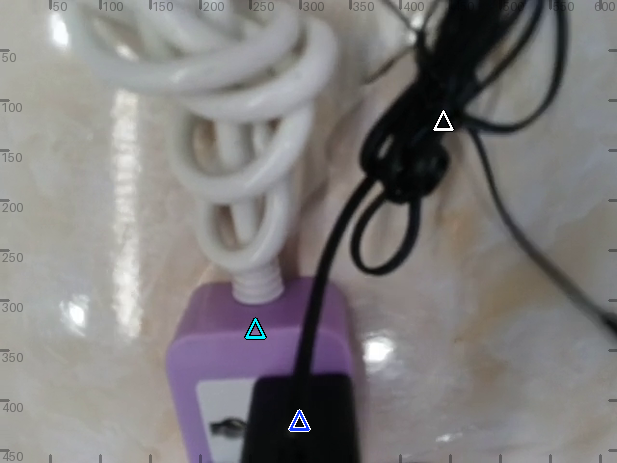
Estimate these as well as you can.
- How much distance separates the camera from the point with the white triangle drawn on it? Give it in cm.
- 11.2 cm
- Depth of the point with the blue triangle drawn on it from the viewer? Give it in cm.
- 10.2 cm
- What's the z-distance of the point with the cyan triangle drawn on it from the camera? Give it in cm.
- 12.0 cm
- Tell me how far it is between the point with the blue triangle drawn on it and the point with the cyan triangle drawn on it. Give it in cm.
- 2.7 cm
